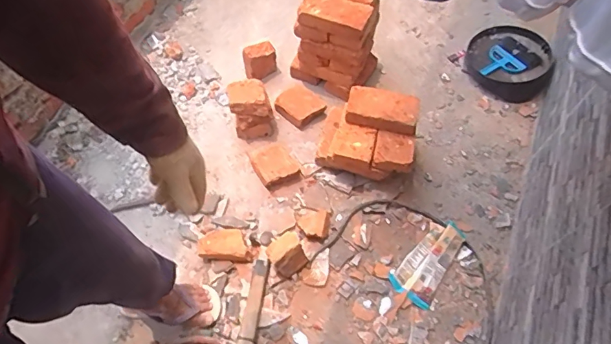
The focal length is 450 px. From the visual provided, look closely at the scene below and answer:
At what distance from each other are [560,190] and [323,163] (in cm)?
61.4

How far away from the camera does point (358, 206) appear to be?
1.29m

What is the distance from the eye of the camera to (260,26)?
166.1 centimetres

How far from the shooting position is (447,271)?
118.8cm

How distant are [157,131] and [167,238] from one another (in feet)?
2.67

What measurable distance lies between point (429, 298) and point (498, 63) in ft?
2.69

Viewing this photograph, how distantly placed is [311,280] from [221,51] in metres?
0.86

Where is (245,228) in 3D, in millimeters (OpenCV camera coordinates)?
(-164, 154, 1243)

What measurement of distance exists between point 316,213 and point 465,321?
461 mm

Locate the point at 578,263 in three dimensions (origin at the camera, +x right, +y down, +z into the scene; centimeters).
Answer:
(49.5, 16.5, 82.5)

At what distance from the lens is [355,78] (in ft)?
4.62

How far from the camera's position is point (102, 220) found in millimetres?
617

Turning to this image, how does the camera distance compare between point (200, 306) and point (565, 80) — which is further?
point (565, 80)

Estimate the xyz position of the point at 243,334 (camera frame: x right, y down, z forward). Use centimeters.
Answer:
(-15.0, 39.4, 110.3)

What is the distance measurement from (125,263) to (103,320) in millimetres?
578

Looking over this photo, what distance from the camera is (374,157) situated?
1.21 m

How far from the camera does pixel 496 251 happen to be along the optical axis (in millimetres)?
1225

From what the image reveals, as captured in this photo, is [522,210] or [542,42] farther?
[542,42]

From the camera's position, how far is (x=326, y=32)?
1299 mm

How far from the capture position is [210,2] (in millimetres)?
1728

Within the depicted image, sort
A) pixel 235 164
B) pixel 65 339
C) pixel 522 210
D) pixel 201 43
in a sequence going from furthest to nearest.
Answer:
1. pixel 201 43
2. pixel 235 164
3. pixel 522 210
4. pixel 65 339

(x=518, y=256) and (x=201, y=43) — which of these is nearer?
(x=518, y=256)

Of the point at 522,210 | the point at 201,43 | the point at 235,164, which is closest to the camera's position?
the point at 522,210
